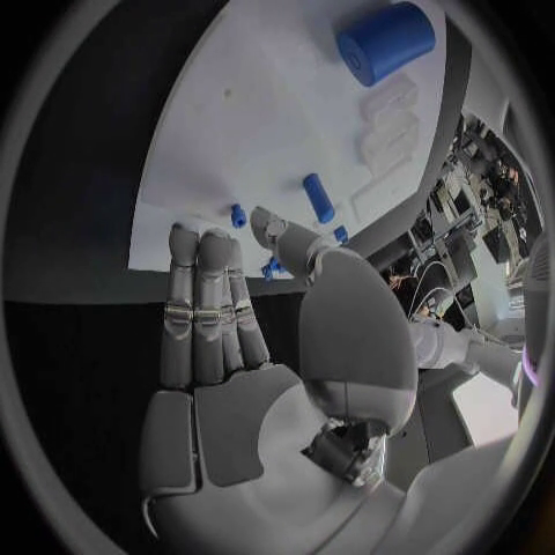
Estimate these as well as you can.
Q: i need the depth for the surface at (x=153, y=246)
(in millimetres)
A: Roughly 138 mm.
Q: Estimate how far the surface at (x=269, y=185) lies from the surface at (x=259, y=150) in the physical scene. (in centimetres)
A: Roughly 3.4 cm.
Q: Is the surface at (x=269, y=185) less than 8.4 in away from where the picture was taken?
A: Yes.
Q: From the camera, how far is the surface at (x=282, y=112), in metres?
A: Roughly 0.084 m.
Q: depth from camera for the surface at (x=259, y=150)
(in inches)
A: Roughly 4.0 in.
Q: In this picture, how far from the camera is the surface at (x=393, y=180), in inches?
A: Roughly 7.2 in.
